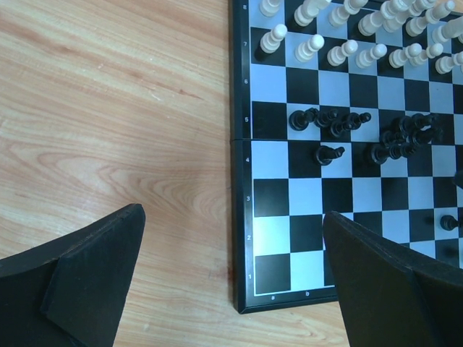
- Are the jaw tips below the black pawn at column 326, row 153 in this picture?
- Yes.
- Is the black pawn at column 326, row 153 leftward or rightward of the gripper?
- Should be right.
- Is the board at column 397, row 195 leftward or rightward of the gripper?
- Should be right.
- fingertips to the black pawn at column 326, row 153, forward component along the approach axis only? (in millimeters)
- Approximately 107 millimeters.
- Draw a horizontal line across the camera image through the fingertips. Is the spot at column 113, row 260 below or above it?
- In the camera image, the spot at column 113, row 260 is below the fingertips.
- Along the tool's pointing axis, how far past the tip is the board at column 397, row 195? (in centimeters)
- 9.7 centimeters ahead.
